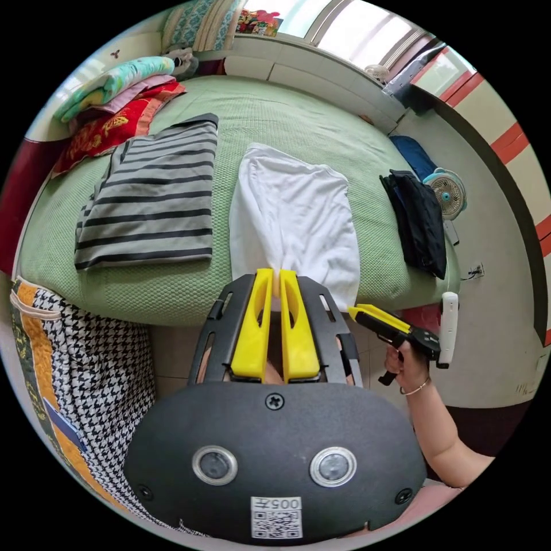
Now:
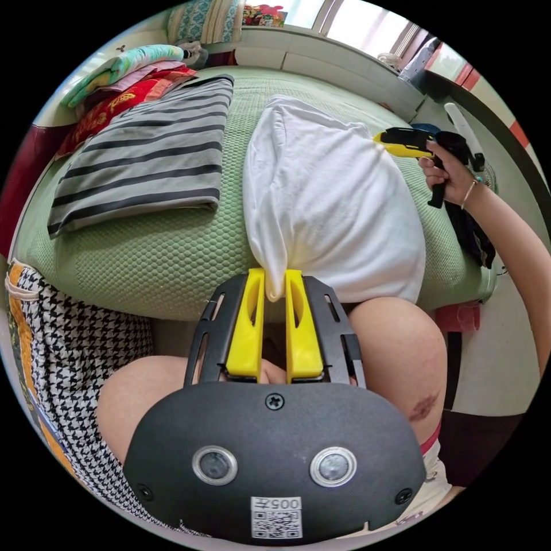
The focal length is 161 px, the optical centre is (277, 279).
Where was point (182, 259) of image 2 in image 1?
[192, 292]
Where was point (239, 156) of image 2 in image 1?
[224, 214]
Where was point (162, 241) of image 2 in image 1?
[177, 281]
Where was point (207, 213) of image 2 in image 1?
[205, 262]
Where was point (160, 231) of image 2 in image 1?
[175, 274]
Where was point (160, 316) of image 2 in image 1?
[175, 325]
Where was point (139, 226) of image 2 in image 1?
[159, 269]
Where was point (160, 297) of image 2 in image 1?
[177, 314]
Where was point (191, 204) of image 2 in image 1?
[196, 259]
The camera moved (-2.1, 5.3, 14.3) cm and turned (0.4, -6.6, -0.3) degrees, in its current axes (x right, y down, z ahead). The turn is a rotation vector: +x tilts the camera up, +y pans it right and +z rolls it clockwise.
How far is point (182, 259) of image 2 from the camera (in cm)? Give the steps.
Same point in image 1: (192, 292)
Lens distortion: too large to triangulate
Depth by eye ≈ 17.9 cm
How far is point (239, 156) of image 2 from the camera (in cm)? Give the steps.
Same point in image 1: (224, 214)
Lens distortion: too large to triangulate
Depth by eye ≈ 21.3 cm
